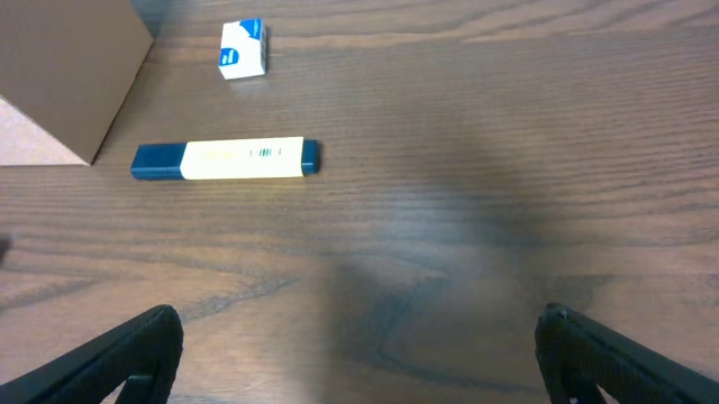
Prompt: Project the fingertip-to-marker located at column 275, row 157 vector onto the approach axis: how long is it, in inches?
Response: That'd be 5.4 in.

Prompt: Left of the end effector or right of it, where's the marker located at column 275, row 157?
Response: Left, no doubt.

